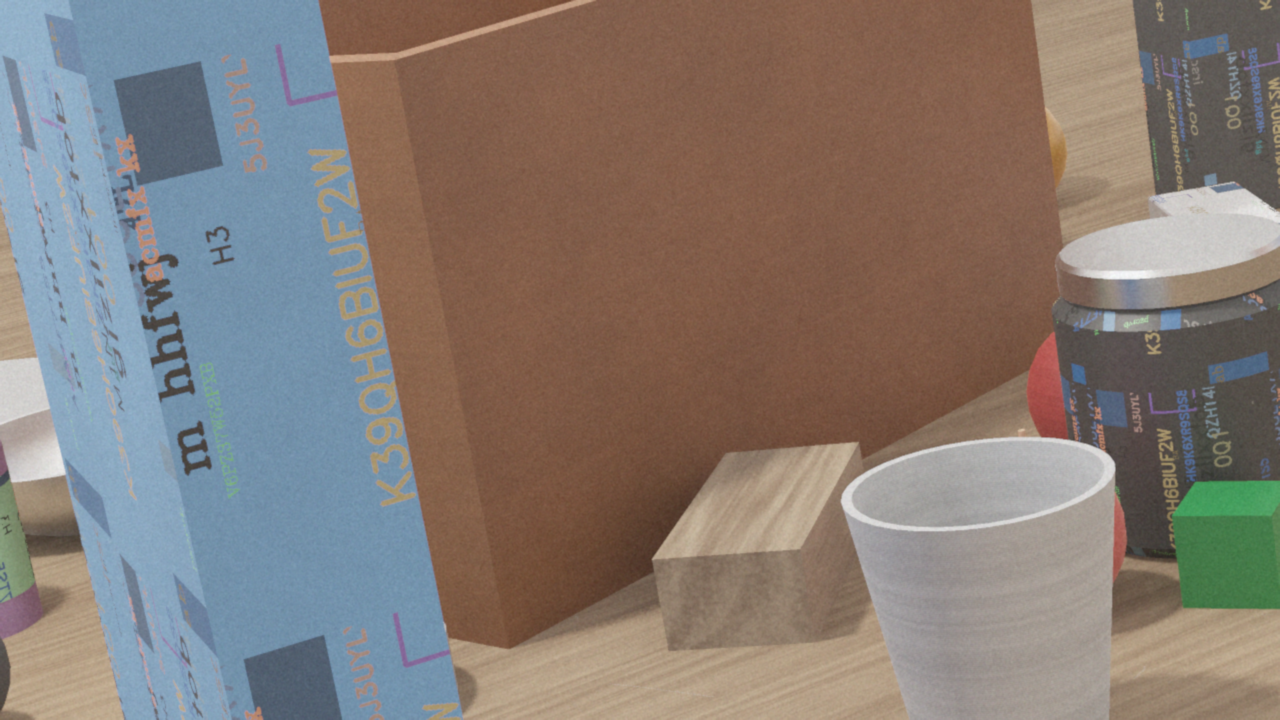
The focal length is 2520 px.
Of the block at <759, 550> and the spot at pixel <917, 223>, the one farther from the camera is the spot at pixel <917, 223>.
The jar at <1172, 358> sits 872 mm from the camera.
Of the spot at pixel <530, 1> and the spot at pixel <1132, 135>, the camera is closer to the spot at pixel <530, 1>.
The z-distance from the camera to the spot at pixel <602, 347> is 952 mm.
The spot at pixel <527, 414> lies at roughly 925 mm from the camera.
